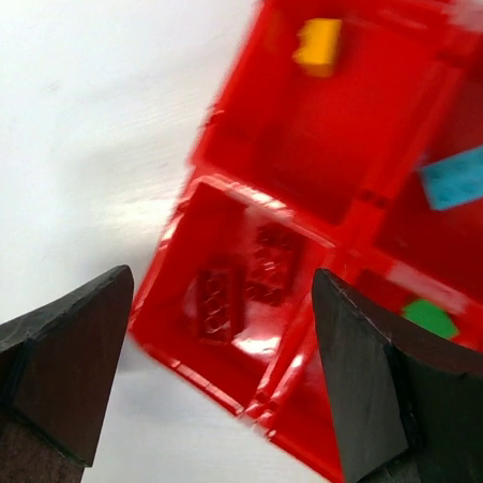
- how much distance between gripper fingers and the yellow lego
Answer in centimetres. Format: JSON
- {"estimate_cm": 21.4}
